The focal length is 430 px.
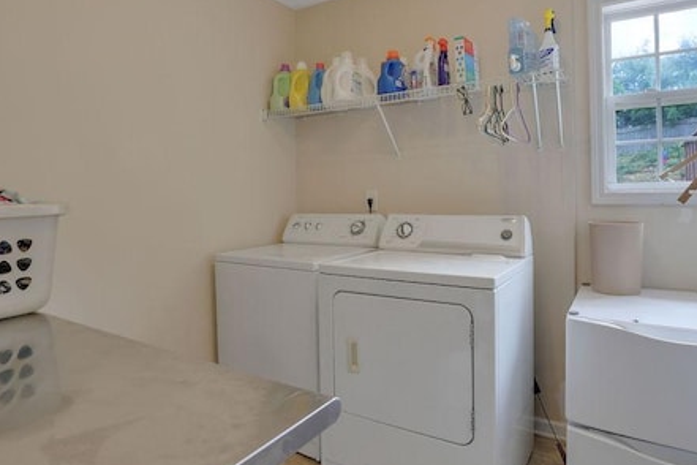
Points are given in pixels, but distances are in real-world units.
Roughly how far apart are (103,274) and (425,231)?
1.45 m

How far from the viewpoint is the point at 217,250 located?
2365 millimetres

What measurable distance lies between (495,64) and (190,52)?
156 centimetres

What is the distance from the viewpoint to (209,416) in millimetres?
617

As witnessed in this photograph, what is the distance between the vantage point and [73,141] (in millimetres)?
1757

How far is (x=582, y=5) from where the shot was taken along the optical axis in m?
1.95

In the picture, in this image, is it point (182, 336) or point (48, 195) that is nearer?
point (48, 195)

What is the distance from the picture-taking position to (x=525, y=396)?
188cm

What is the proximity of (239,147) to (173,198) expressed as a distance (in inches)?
20.1

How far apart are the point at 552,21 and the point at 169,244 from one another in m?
2.08

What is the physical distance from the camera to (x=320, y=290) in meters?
1.89

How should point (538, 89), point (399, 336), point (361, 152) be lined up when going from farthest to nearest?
point (361, 152)
point (538, 89)
point (399, 336)

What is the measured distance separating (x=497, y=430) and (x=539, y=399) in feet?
2.53

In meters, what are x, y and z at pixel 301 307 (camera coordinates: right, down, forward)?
(-0.20, 0.32, 1.98)

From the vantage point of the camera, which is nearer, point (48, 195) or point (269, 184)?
point (48, 195)

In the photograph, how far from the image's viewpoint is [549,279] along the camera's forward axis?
82.8 inches

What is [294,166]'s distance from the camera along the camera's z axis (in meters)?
2.88

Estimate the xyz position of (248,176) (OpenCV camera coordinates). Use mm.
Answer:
(-573, -336, 2537)

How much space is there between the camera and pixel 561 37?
1.99m

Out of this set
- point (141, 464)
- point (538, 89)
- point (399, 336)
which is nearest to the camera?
point (141, 464)

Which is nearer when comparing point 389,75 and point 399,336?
point 399,336

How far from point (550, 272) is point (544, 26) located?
1199mm

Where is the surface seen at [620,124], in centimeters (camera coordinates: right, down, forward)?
(133, -53, 201)
